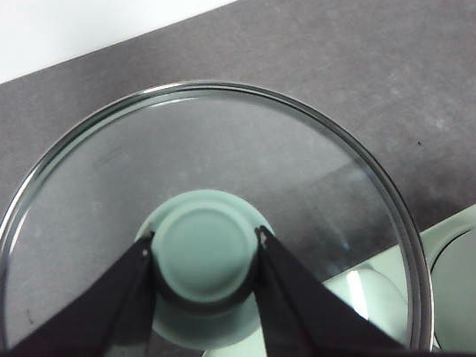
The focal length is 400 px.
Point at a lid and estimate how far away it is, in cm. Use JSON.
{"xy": [248, 143], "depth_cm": 42.1}
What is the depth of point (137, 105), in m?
0.17
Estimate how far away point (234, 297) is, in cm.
10.0
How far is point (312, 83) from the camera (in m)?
0.50
